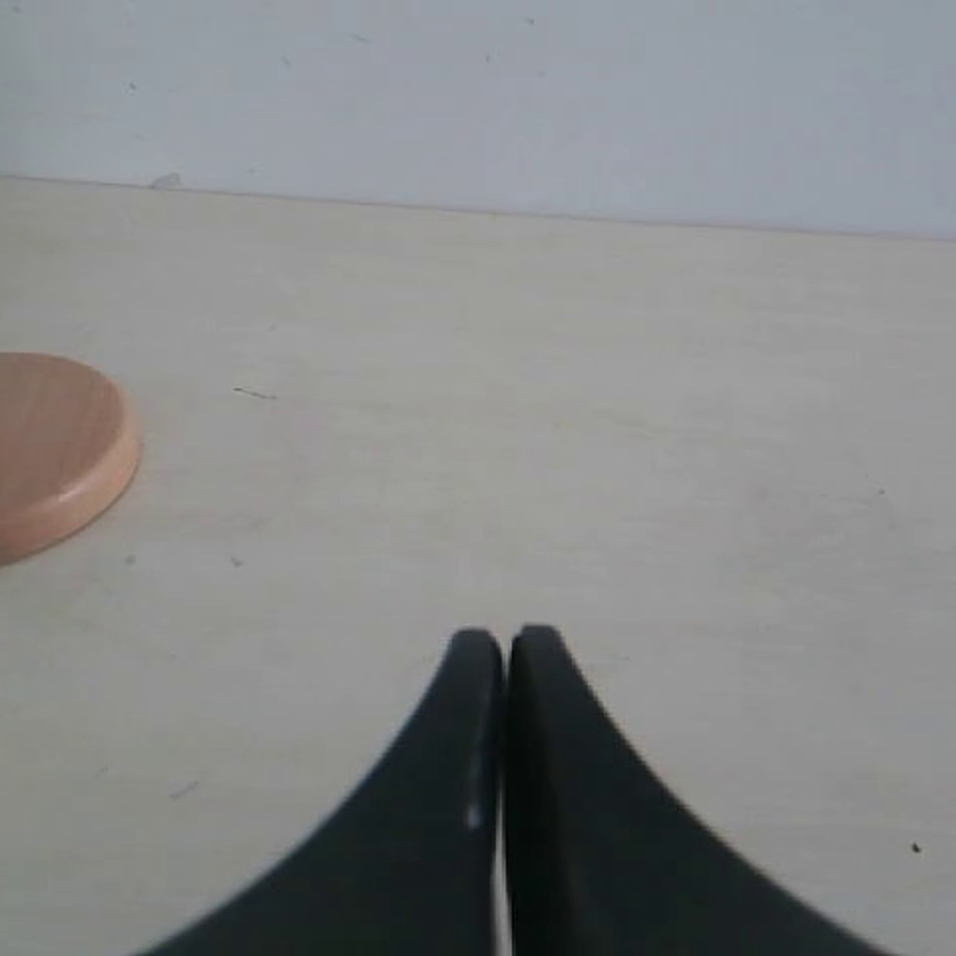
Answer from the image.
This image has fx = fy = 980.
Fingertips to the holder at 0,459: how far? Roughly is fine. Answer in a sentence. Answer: The gap from the gripper tips to the holder at 0,459 is around 13 in.
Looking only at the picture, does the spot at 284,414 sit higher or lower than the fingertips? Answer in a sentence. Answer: The spot at 284,414 is higher in the picture.
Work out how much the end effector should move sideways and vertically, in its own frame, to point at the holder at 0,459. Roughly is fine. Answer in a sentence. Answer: Aligning the claw with the holder at 0,459 in the gripper's own frame takes 8 in left and 3 in down.
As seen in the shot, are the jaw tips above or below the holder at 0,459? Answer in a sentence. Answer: In the shot, the jaw tips are below the holder at 0,459.
